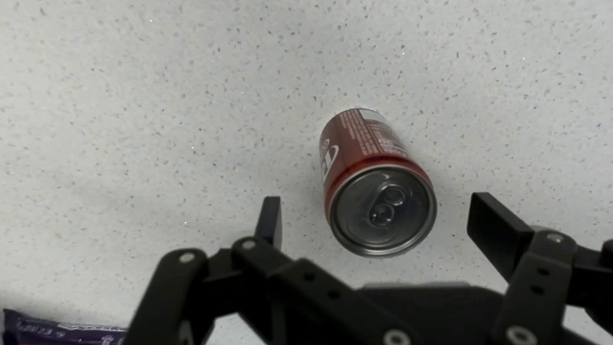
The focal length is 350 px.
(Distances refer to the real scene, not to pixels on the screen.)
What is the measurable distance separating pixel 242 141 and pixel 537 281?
8.55 inches

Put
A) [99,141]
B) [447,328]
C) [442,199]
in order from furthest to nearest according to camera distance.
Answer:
[442,199] → [99,141] → [447,328]

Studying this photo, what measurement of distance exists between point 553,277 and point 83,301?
381 millimetres

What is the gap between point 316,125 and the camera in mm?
264

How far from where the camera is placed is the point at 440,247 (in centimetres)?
31.2

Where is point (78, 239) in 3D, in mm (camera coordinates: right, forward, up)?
(-200, 303, -61)

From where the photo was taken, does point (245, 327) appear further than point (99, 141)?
Yes

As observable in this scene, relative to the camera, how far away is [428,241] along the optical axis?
12.17 inches

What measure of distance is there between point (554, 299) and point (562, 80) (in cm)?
23.3

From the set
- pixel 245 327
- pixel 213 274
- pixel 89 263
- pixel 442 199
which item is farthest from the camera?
pixel 245 327

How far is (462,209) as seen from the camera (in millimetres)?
296

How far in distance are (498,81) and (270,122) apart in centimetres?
16.8

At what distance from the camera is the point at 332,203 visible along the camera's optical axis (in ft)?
0.568

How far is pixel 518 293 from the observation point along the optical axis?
81 mm

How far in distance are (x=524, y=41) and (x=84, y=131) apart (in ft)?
1.060

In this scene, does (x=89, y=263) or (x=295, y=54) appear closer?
(x=295, y=54)

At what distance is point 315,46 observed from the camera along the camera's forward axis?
0.788ft

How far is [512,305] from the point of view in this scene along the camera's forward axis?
0.253 feet

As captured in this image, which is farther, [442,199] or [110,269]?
[110,269]

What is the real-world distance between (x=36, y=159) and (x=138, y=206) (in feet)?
0.270

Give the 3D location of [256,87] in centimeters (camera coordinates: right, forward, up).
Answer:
(-3.8, 25.2, 5.8)

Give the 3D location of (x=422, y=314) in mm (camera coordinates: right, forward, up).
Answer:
(27, 85, -35)

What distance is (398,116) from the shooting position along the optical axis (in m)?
0.262
